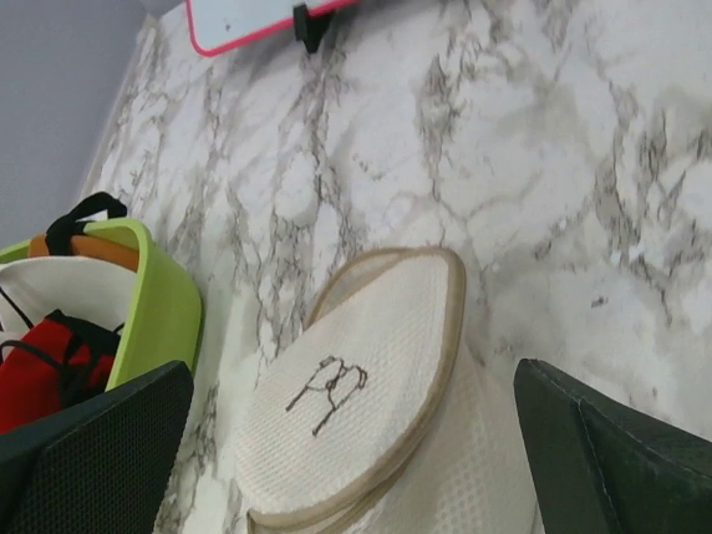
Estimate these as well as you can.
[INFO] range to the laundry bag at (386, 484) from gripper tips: 7.1 cm
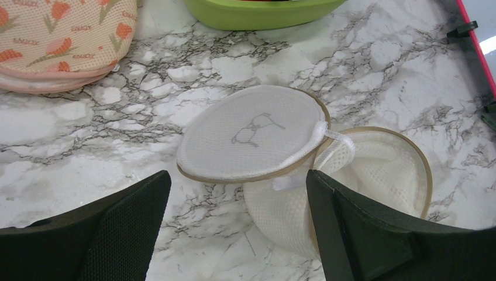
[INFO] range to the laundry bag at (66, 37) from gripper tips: 27.5 cm
